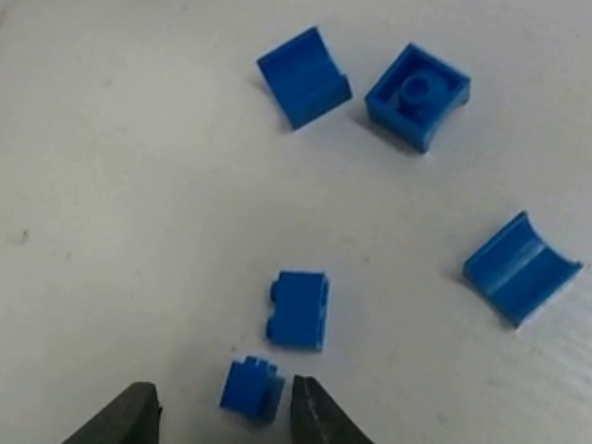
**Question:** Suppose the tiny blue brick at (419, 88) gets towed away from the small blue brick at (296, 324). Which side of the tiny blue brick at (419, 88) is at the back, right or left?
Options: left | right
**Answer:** left

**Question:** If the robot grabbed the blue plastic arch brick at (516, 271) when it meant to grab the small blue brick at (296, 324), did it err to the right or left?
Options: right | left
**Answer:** right

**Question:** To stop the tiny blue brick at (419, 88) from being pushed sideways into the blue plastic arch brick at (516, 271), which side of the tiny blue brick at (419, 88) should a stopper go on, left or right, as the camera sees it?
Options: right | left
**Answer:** right

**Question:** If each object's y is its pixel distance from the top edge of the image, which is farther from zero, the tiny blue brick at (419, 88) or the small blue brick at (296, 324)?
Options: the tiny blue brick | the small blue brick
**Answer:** the small blue brick

